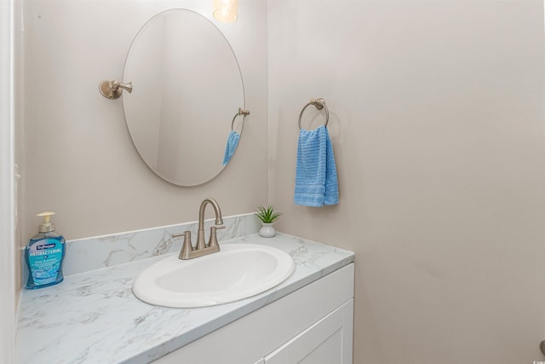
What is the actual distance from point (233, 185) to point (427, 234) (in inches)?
34.4

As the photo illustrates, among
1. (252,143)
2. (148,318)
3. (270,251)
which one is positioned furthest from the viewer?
(252,143)

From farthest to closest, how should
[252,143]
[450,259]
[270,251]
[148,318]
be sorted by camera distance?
[252,143] → [270,251] → [450,259] → [148,318]

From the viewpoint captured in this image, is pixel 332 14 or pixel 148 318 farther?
pixel 332 14

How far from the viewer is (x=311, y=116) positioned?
126cm

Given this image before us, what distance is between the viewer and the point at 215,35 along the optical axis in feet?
4.02

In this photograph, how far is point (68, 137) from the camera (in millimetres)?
855

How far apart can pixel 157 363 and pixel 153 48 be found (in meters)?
1.06

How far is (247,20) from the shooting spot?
4.48 ft

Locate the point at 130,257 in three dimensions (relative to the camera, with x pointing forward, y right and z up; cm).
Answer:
(98, -54, -29)

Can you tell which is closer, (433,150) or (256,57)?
(433,150)

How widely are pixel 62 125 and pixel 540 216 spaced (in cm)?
147

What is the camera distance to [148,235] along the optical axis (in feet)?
3.34

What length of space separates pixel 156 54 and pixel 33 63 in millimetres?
390

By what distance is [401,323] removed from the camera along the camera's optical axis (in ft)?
3.20

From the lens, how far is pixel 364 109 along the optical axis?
107 centimetres

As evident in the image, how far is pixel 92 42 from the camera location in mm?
891

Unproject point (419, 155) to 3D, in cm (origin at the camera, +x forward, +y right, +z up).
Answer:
(92, 53, 10)

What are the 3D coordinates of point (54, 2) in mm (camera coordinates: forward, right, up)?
(821, -699, 575)

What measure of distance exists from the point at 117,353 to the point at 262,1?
165 cm

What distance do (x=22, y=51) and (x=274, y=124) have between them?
102cm

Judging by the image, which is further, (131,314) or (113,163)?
(113,163)

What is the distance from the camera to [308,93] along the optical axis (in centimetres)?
127
